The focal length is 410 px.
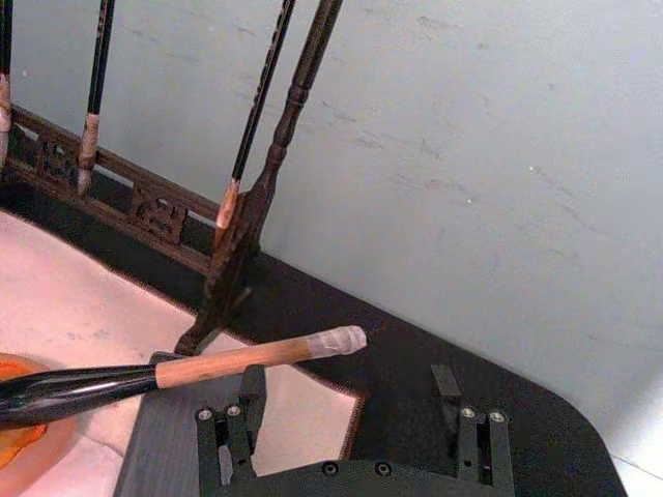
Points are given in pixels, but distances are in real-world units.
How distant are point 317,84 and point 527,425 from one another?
389 mm

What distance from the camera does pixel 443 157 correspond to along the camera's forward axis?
403 millimetres

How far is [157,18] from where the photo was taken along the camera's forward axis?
0.431 m

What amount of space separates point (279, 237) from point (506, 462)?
15.46 inches

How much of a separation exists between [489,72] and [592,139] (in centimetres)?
10.9

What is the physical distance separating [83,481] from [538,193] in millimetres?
414

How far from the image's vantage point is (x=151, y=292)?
352 mm

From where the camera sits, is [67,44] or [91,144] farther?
[67,44]

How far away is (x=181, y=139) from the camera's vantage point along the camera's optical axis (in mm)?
475

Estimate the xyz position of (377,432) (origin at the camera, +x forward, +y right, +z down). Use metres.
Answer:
(0.313, 0.037, 0.141)

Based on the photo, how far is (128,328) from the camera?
310 mm

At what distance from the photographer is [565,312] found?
0.424 m

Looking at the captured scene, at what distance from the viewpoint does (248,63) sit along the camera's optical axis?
0.422 meters

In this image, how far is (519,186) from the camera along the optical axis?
0.393 metres

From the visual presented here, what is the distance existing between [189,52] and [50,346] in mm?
324

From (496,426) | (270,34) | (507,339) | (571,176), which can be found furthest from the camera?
(507,339)

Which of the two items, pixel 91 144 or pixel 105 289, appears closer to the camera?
pixel 91 144

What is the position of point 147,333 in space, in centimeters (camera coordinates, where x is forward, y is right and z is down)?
(31.2, -13.9, 6.5)

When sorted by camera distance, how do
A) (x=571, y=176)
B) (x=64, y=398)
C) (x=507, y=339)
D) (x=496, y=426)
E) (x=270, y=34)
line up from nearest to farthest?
(x=496, y=426)
(x=64, y=398)
(x=571, y=176)
(x=270, y=34)
(x=507, y=339)

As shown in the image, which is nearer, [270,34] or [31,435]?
[31,435]

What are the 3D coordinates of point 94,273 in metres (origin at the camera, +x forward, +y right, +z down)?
(0.347, -0.201, 0.021)

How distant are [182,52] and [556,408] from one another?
1.793 ft

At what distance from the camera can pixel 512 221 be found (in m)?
0.406
